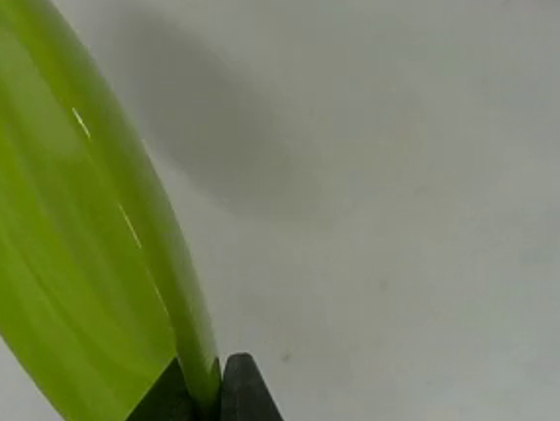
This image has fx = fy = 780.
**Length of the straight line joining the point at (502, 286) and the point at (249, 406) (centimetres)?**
About 15.9 cm.

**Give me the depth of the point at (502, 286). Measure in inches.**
About 9.8 in.

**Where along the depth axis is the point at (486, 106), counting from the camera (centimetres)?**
About 24.6 cm.

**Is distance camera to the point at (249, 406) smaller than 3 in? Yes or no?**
No.

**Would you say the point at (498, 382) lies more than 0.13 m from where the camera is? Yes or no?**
Yes.

